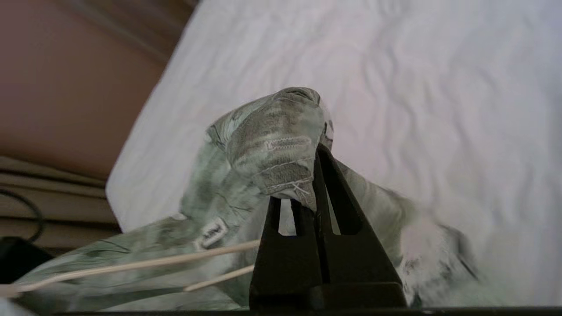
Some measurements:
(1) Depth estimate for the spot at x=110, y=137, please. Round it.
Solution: 149 cm
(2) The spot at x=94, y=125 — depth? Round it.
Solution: 143 cm
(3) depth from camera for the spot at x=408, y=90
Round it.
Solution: 38 cm
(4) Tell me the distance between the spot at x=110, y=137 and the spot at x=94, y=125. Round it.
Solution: 10 cm
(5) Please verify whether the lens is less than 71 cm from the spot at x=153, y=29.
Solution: No
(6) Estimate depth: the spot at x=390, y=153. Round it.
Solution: 37 cm
